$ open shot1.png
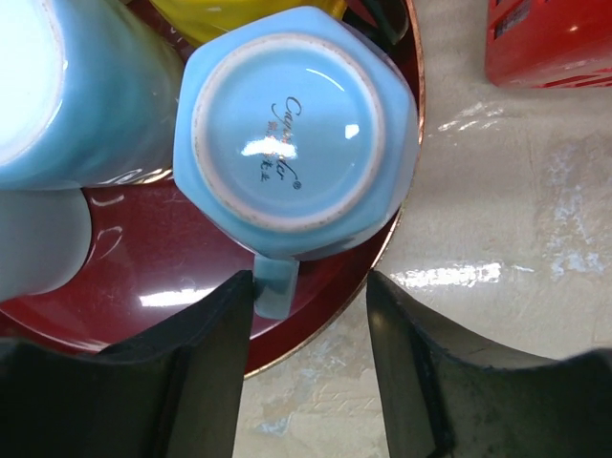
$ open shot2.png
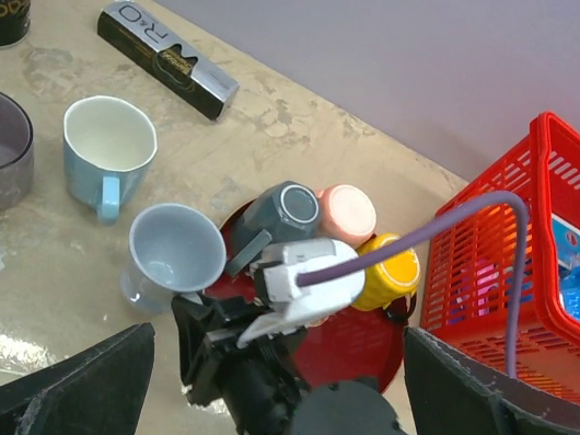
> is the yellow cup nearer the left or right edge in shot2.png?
right
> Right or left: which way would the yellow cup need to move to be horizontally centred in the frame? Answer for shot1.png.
right
